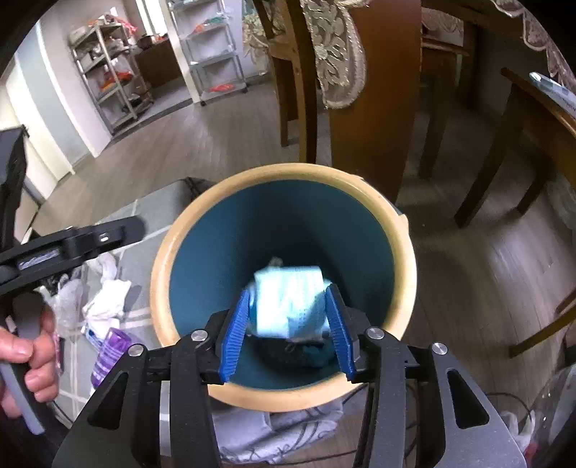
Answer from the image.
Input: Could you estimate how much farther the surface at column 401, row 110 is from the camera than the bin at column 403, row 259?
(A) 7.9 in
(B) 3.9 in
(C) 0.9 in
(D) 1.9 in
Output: D
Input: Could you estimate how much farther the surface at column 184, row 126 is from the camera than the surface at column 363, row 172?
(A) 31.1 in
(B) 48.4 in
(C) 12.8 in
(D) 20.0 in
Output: A
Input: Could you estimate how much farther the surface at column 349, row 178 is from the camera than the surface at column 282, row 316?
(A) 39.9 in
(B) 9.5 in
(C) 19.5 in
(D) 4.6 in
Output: D
